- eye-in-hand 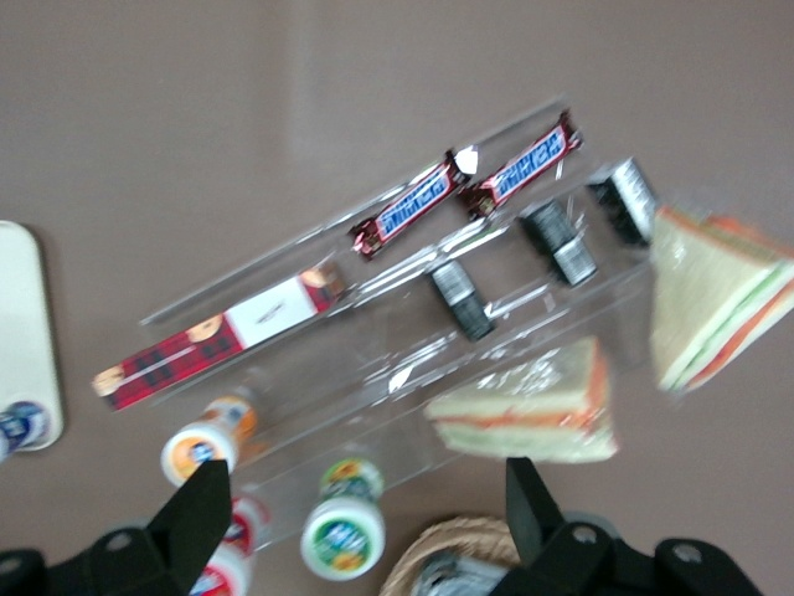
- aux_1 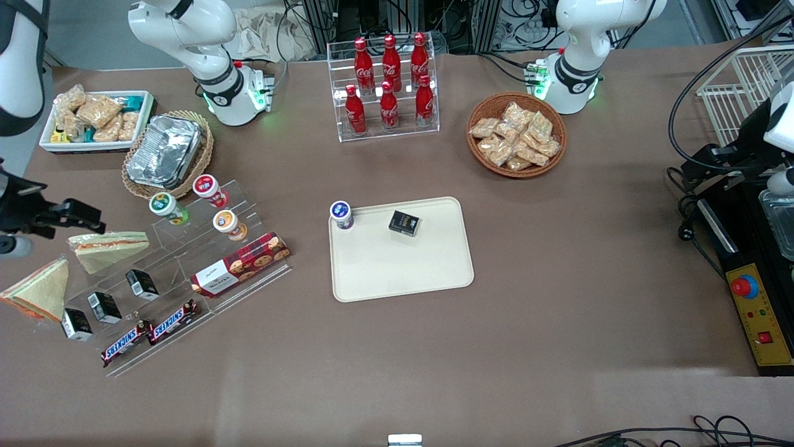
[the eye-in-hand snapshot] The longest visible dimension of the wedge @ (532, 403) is one hundred thirty-three millimetres.
